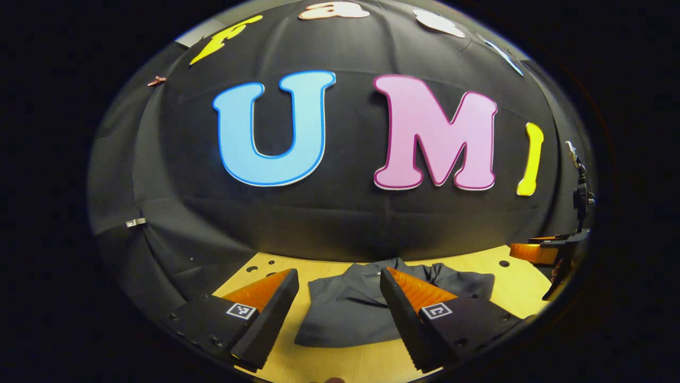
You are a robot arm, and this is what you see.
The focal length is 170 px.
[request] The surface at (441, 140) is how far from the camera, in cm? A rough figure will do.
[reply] 31 cm
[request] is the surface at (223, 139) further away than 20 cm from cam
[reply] Yes
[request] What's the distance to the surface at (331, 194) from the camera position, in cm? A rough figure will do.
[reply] 40 cm
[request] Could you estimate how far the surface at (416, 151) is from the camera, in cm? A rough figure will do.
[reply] 33 cm
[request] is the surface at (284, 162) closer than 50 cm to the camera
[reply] Yes
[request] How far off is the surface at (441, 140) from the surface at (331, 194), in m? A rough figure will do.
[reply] 0.30 m
